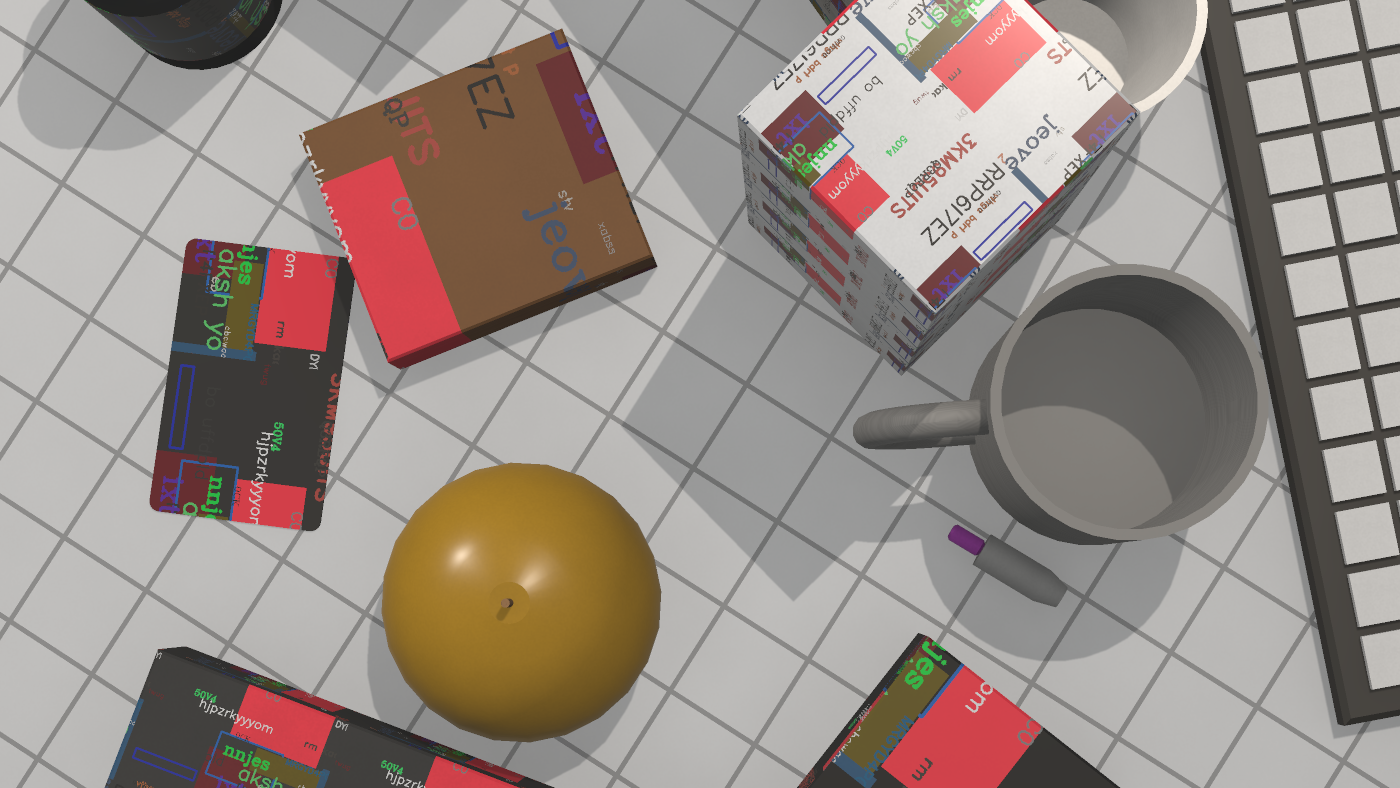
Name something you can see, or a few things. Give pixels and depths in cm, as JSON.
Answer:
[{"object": "box", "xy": [477, 200], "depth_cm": 81.9}]

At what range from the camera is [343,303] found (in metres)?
0.85

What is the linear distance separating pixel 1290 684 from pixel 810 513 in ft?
0.51

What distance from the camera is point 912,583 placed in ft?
2.74

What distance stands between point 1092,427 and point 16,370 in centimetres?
33.5

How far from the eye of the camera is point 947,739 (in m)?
0.77

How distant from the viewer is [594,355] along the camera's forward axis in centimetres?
84.4

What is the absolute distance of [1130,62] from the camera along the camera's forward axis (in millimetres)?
838

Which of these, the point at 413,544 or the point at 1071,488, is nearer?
the point at 413,544

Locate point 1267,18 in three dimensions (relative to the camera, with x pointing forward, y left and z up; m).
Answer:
(0.827, -0.173, 0.114)

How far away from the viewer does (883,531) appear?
32.96 inches

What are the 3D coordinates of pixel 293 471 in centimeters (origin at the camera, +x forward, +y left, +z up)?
(84.4, 12.6, -2.4)

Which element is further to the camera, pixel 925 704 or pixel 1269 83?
pixel 1269 83

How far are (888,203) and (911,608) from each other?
220mm

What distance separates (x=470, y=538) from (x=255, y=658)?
0.359 ft

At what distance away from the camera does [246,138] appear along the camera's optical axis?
852 millimetres

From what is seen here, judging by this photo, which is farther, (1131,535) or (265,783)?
(265,783)

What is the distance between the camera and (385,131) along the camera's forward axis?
0.82 m
